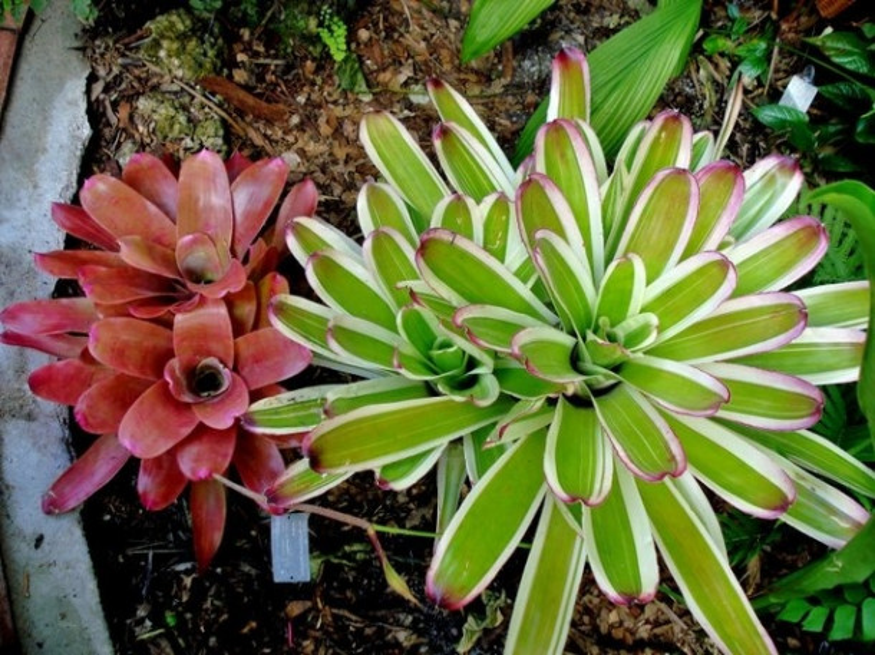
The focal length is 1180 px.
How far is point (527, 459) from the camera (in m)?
1.21
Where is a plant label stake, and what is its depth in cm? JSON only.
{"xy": [290, 548], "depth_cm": 144.1}
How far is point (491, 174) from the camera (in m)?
1.30
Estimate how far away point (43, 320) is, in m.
1.36
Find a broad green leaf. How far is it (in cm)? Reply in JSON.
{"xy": [393, 432], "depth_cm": 118.4}
